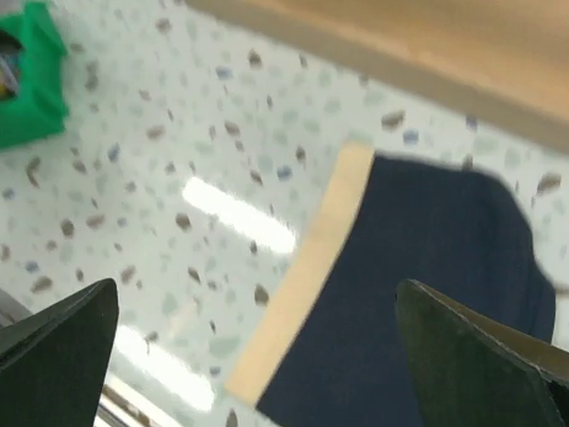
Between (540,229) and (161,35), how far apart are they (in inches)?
18.35

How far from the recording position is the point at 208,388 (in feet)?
1.480

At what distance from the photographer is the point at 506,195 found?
44.4cm

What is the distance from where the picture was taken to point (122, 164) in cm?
53.9

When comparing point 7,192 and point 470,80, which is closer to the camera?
point 470,80

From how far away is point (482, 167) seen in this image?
476 millimetres

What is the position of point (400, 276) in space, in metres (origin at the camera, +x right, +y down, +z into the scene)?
(0.106, 0.058, 0.451)

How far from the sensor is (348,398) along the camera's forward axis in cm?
42.3

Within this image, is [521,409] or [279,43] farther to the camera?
[279,43]

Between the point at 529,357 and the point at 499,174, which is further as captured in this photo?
the point at 499,174

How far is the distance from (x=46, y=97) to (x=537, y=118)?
49.5cm

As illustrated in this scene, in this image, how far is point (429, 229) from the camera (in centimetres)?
45.8

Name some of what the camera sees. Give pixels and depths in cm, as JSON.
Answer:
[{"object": "green bin", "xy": [23, 97], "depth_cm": 49.2}]

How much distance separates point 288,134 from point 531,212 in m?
0.247

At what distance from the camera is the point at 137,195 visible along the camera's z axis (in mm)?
525

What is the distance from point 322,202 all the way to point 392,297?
4.53 inches

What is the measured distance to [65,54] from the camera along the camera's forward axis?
59.9cm

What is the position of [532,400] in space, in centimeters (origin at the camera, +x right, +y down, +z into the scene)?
(3.9, 3.0, 7.7)
